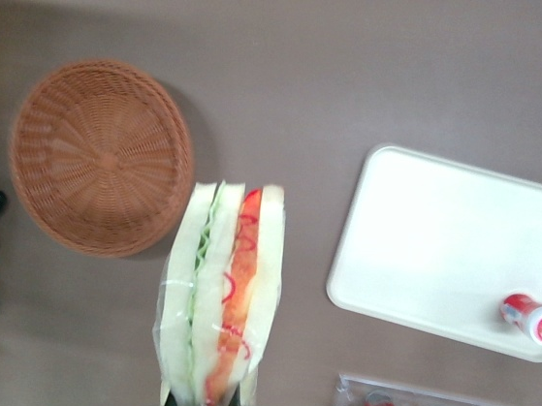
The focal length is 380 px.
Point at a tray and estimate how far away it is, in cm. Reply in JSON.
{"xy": [445, 237], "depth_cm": 57.9}
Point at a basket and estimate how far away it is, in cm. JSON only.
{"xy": [101, 152], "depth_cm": 59.5}
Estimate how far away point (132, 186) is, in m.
0.599
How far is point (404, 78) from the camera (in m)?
0.550
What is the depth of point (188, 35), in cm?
57.1
